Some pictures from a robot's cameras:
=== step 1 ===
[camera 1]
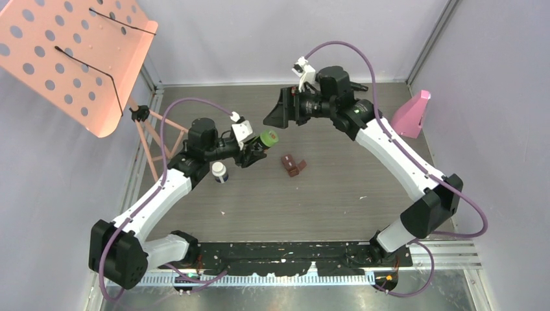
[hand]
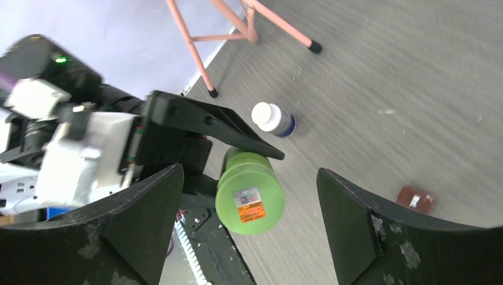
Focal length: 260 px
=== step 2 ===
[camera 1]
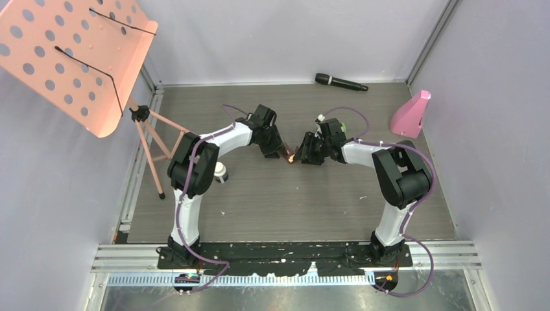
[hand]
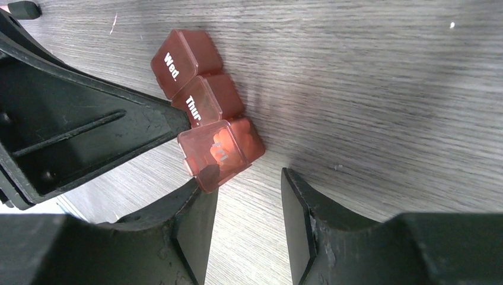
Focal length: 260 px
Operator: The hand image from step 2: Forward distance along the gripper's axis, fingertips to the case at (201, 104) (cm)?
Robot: 2.8cm
